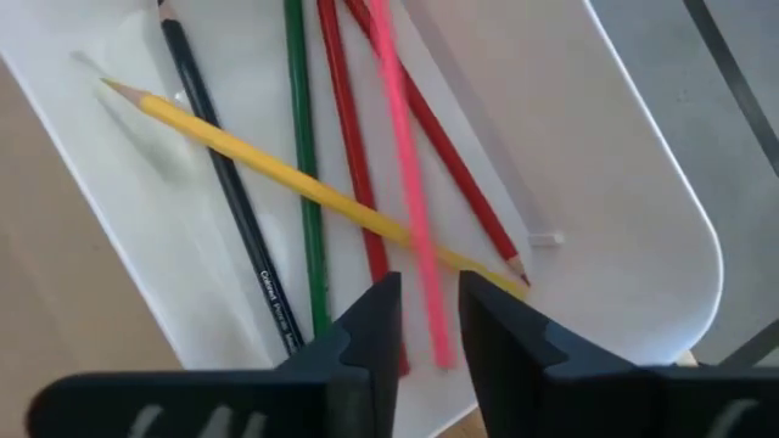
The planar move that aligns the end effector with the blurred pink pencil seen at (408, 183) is 0.6 centimeters to the left and 1.1 centimeters up.
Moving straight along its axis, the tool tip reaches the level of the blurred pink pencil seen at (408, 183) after 6.7 centimeters.
